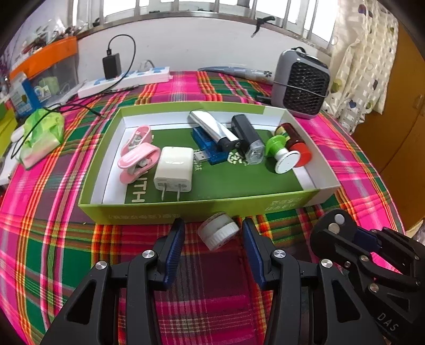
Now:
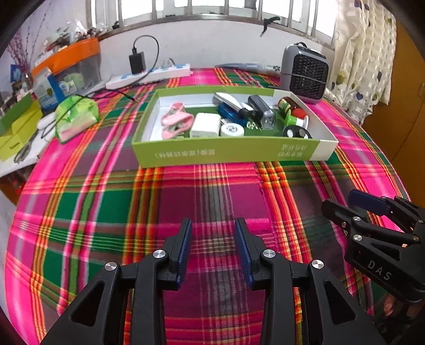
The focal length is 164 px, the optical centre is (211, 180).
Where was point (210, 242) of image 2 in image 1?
[178, 323]
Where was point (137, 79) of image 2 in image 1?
[109, 86]
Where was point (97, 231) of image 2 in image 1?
[64, 293]
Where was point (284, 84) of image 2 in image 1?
[277, 96]
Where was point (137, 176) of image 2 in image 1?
[94, 234]
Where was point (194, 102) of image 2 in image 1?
[165, 121]
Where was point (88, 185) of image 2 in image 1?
[49, 236]
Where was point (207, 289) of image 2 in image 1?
out of view
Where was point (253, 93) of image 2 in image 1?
[238, 110]
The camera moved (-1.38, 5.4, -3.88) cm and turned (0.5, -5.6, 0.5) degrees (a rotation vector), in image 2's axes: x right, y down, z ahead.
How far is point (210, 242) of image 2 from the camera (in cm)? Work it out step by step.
In image 1: (178, 323)
Lens distortion: too large to triangulate
Estimated depth ≈ 12.1 cm
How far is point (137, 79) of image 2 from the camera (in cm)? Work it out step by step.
In image 1: (109, 86)
Lens distortion: too large to triangulate
Estimated depth ≈ 35.6 cm
